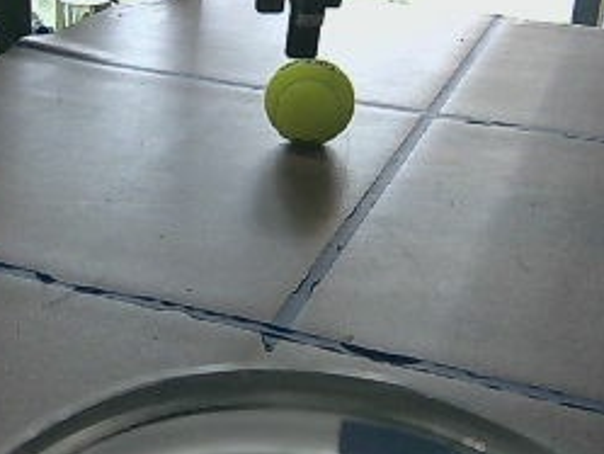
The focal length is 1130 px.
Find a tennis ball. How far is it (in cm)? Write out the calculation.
Pixel: (314, 98)
Endpoints: (265, 103), (355, 103)
Size in pixels = 355 - 265 = 90 px
Actual size ≈ 6.6 cm
Depth = focal length * actual size / size in pixels = 1130 * 6.6 / 90 = 82.9 cm
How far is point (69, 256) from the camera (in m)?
0.658
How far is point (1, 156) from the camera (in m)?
0.811
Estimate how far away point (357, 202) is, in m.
0.749
